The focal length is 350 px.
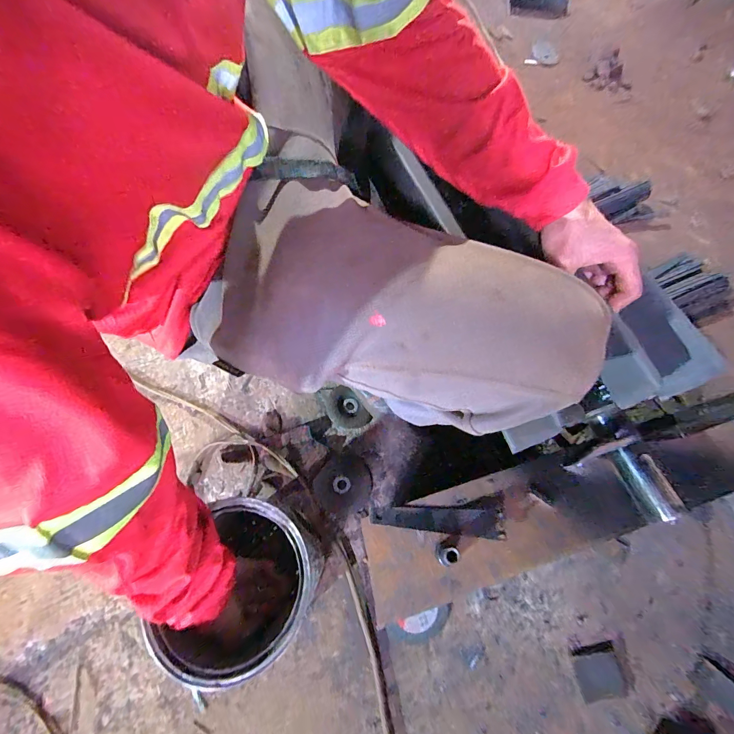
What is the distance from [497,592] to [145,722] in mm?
514

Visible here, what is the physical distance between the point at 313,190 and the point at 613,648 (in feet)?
2.350

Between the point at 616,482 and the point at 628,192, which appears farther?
the point at 628,192

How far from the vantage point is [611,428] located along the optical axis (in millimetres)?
401

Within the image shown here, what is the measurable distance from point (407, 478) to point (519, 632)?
0.260m

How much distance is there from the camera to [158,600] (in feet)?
1.028

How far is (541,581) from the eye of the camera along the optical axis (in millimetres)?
526

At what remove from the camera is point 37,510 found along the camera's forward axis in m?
0.197

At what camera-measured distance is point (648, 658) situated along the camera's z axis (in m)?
0.487

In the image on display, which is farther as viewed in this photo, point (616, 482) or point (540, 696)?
point (540, 696)

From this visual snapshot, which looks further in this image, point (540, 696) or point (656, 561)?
point (656, 561)

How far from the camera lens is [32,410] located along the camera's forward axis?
0.157 meters

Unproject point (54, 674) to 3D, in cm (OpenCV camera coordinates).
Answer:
(-43.8, 43.0, 48.7)

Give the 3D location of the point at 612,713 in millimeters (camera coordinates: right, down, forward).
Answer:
(322, 456, 460)

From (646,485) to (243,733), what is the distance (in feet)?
1.927

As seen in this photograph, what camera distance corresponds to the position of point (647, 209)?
2.844 feet

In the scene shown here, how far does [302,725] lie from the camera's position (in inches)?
17.83

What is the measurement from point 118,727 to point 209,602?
0.313 meters

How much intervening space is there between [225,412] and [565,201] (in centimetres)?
60.4

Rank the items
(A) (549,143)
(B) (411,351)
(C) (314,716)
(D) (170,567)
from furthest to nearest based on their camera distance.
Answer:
1. (C) (314,716)
2. (A) (549,143)
3. (D) (170,567)
4. (B) (411,351)

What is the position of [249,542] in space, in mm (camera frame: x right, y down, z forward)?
(-177, 264, 525)

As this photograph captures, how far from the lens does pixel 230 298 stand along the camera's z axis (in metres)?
0.308

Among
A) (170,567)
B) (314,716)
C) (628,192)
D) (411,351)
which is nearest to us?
(411,351)
